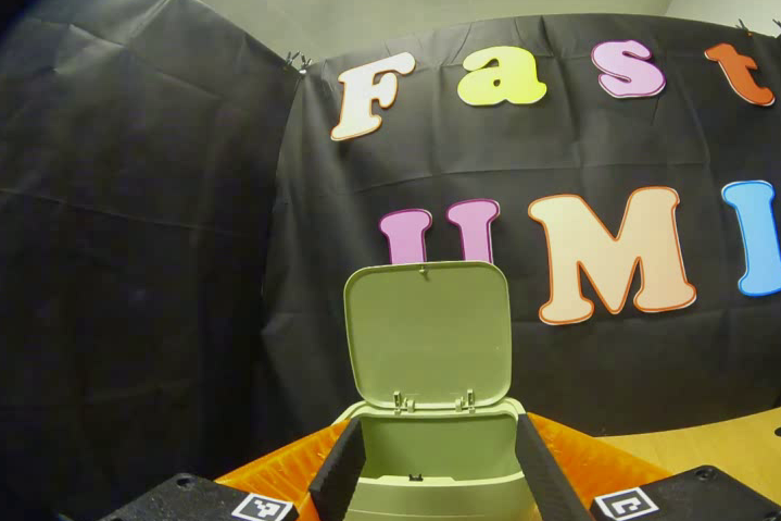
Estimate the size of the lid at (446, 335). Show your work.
Actual span ≈ 18.6 cm
Edges: (348, 341), (511, 332)
Span in the image = sqrt((511 - 348)^2 + (341 - 332)^2) = 163 px
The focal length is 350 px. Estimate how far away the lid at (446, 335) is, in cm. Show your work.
Depth = focal length * actual span / span in the image = 350 * 18.6 / 163 = 39.9 cm
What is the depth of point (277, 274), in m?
0.894
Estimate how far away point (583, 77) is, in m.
0.683
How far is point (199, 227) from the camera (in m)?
0.623
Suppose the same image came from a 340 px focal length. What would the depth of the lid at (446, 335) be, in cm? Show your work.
Depth = focal length * actual span / span in the image = 340 * 18.6 / 163 = 38.8 cm
